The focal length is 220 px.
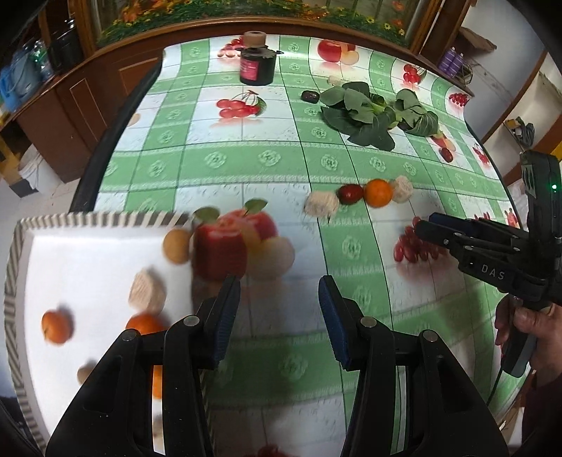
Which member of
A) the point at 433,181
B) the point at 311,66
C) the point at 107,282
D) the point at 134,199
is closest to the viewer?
the point at 107,282

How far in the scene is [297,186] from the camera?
8.47 inches

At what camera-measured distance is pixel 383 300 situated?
176 millimetres

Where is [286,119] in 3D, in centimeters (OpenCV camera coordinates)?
(1.0, -14.5, 25.9)

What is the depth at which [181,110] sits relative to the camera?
250mm

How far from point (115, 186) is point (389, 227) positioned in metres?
0.302

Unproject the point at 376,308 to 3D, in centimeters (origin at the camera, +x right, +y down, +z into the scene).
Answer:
(8.9, 7.1, 17.2)

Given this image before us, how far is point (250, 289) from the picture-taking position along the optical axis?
0.169m

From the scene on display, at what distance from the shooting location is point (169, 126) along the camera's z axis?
234 mm

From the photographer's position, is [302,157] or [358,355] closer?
[358,355]

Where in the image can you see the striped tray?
(21,253)

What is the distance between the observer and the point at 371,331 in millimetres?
71

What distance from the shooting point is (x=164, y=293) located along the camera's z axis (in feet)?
0.497

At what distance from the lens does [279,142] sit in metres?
0.237

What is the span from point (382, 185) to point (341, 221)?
6.0 cm

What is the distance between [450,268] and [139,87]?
1.838ft

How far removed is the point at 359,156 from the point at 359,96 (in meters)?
0.088
